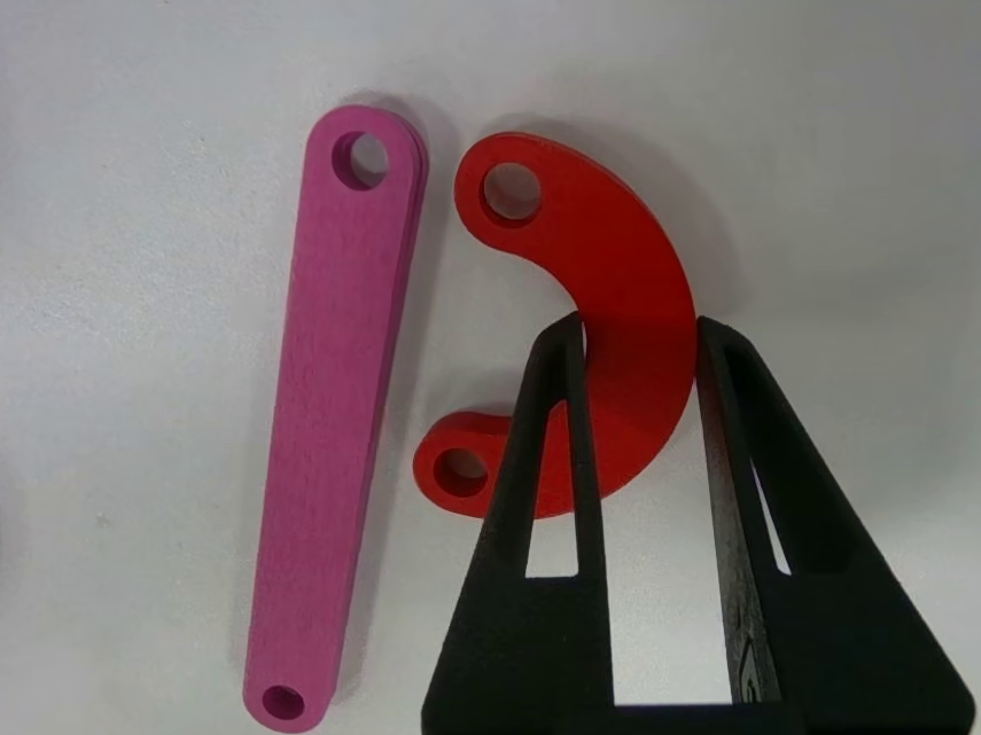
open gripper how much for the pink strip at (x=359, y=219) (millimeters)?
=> Approx. 19 millimeters
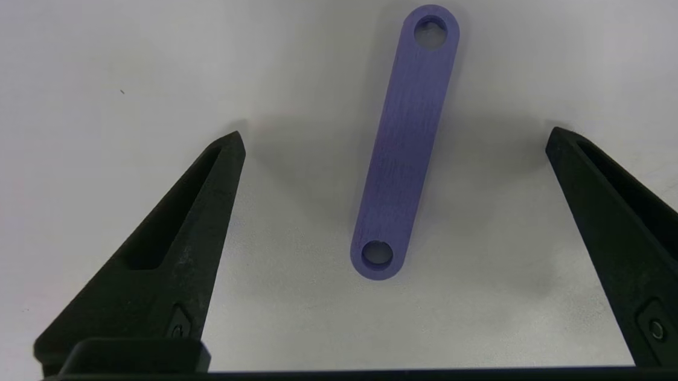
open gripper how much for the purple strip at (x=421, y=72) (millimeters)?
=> Approx. 18 millimeters
